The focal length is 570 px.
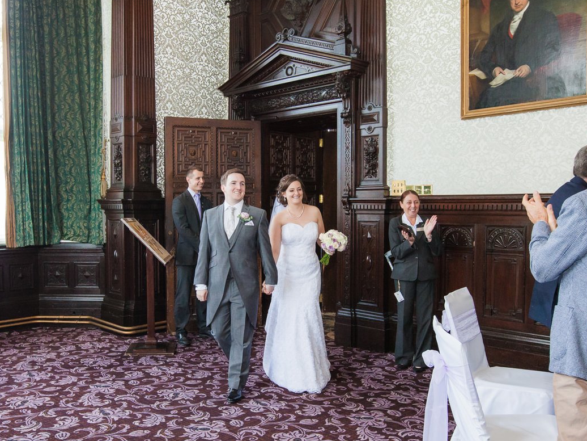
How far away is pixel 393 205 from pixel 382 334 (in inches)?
51.2

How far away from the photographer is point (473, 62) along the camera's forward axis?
5329 millimetres

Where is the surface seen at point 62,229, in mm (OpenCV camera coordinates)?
(-2805, 110, 6766)

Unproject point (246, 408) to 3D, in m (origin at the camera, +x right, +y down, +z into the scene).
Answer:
(-0.34, 1.34, 4.05)

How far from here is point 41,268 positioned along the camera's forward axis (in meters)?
6.68

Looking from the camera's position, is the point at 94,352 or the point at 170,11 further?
the point at 170,11

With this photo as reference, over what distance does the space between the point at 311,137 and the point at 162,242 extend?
2.43 metres

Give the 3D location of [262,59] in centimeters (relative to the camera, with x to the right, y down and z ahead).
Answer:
(-36, -185, 663)

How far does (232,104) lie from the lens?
287 inches

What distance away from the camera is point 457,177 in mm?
5480

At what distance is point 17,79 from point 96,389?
3.82 metres

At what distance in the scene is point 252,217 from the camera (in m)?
4.24

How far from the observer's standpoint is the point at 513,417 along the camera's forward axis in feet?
8.65

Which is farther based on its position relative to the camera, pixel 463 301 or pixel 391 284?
pixel 391 284

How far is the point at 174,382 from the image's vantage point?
4.59 meters

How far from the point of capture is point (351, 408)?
13.4 ft

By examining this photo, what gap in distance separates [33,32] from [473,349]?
19.3 ft

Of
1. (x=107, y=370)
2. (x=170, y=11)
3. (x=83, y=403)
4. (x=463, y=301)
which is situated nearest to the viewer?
(x=463, y=301)

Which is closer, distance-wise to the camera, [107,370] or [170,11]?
[107,370]

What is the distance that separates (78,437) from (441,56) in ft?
14.7

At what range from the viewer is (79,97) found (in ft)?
22.0

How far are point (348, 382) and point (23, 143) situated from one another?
447cm

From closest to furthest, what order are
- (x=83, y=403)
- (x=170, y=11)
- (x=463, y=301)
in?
(x=463, y=301) < (x=83, y=403) < (x=170, y=11)
